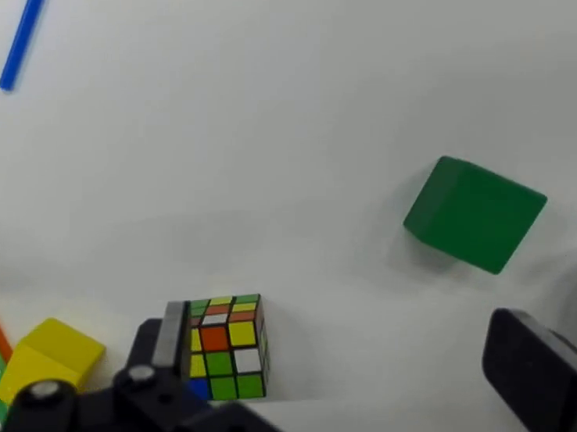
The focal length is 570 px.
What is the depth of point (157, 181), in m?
0.385
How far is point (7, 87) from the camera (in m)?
0.380
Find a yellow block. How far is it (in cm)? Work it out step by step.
Location: (58, 353)
Endpoints: (14, 349), (75, 387)
Size in the image = sqrt((75 - 14)^2 + (387 - 349)^2) = 72 px
Actual size ≈ 4.8 cm
Depth = focal length * actual size / size in the image = 570 * 4.8 / 72 = 38.0 cm
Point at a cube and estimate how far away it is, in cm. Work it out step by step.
Location: (474, 211)
Endpoints: (454, 256), (492, 173)
Size in the image = sqrt((492 - 454)^2 + (256 - 173)^2) = 91 px
Actual size ≈ 5.0 cm
Depth = focal length * actual size / size in the image = 570 * 5.0 / 91 = 31.3 cm
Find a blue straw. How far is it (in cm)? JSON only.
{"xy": [9, 70], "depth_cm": 37.7}
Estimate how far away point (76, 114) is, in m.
0.380
